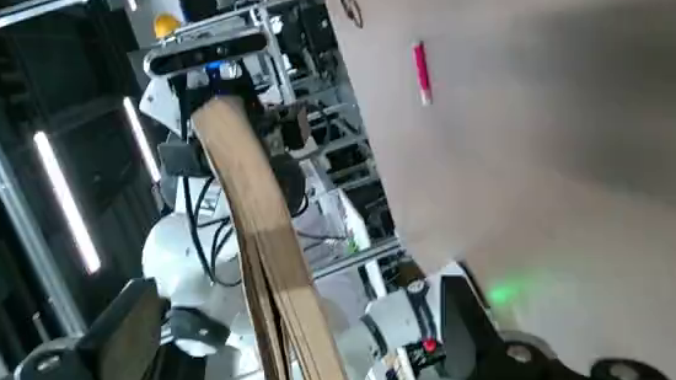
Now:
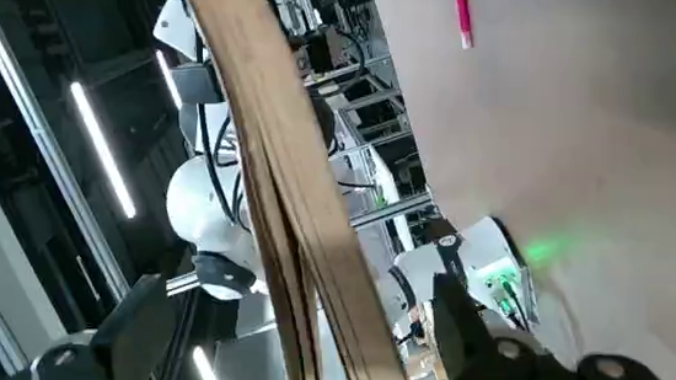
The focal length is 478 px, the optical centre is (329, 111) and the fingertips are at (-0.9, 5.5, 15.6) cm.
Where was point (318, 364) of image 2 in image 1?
out of view
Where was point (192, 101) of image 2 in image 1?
[177, 174]
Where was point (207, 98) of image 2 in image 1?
[191, 173]
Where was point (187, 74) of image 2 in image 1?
[173, 152]
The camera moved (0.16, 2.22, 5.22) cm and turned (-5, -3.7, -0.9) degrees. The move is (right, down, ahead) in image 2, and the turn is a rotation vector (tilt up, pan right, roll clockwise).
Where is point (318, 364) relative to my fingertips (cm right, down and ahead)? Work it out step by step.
Match in image 1: out of view, so can't triangulate
Estimated depth ≈ 14.9 cm
Right of the camera = (x - centre x) * depth / focal length = (318 - 329) * 14.9 / 478 = -0.3 cm
Down from the camera = (y - centre y) * depth / focal length = (364 - 111) * 14.9 / 478 = 7.9 cm
From the fingertips = (right, down, depth) - fingertips = (-0.3, 7.9, 14.9) - (-0.9, 5.5, 15.6) = (0.6, 2.4, -0.7) cm
Between the fingers? no
